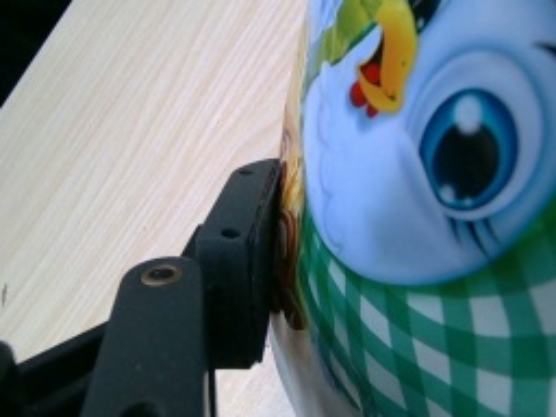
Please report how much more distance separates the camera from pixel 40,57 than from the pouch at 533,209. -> By about 40.4cm.
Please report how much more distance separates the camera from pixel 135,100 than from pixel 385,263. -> By about 23.8cm.
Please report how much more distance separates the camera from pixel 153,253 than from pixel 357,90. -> By about 16.7cm.
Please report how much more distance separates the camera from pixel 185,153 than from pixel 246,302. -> By about 16.9cm.
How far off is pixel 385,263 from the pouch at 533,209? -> About 2.2cm, straight-line.
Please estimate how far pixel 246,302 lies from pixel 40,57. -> Around 45.1cm.
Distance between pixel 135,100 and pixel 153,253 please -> That's roughly 11.4cm.
